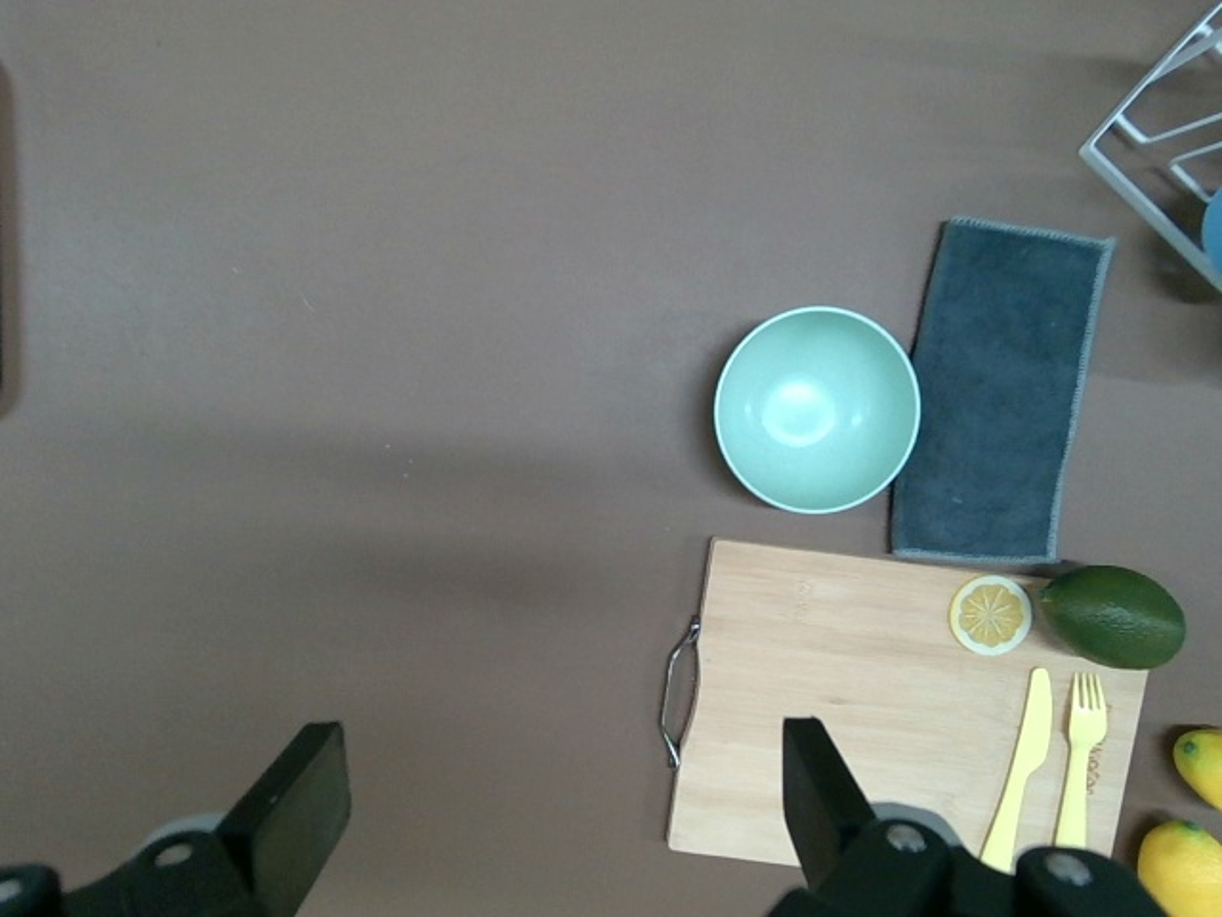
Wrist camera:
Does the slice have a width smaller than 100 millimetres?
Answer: Yes.
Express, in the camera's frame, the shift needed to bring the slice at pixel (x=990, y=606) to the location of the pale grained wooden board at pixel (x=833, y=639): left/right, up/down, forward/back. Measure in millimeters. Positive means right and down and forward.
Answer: (-112, 24, 4)
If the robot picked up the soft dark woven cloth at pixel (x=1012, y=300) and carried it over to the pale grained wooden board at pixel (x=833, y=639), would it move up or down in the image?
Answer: down
